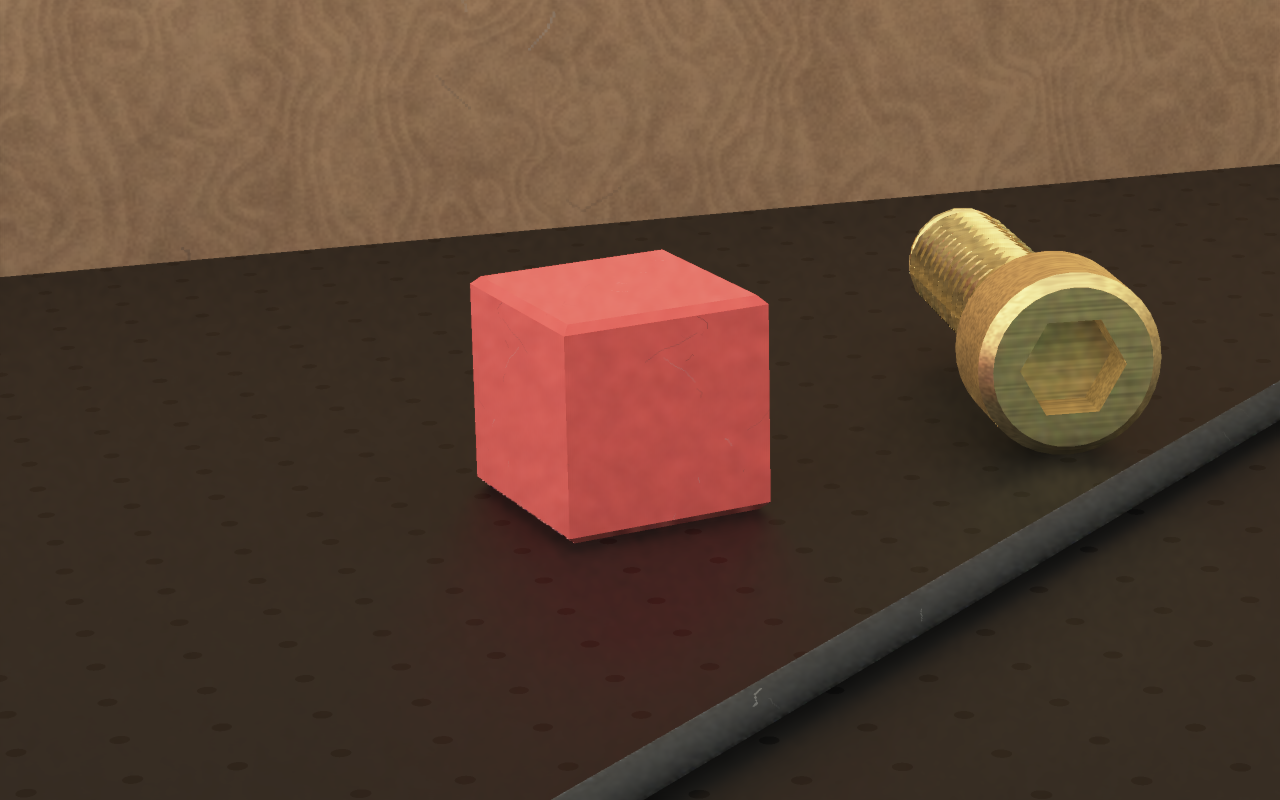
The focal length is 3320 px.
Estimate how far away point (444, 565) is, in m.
0.501
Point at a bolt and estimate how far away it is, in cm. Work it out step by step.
Position in the image: (1038, 333)
Edges: (965, 387), (1092, 260)
Apparent size = sqrt((1092 - 965)^2 + (387 - 260)^2) = 180 px
Physical size: about 2.9 cm
Depth = focal length * physical size / apparent size = 3320 * 2.9 / 180 = 53.5 cm
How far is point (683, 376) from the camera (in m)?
0.508
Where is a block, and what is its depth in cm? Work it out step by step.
Position in the image: (621, 393)
Edges: (475, 401), (768, 390)
Apparent size = sqrt((768 - 475)^2 + (401 - 390)^2) = 293 px
Physical size: about 4.8 cm
Depth = focal length * physical size / apparent size = 3320 * 4.8 / 293 = 54.4 cm
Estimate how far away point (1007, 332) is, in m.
0.535
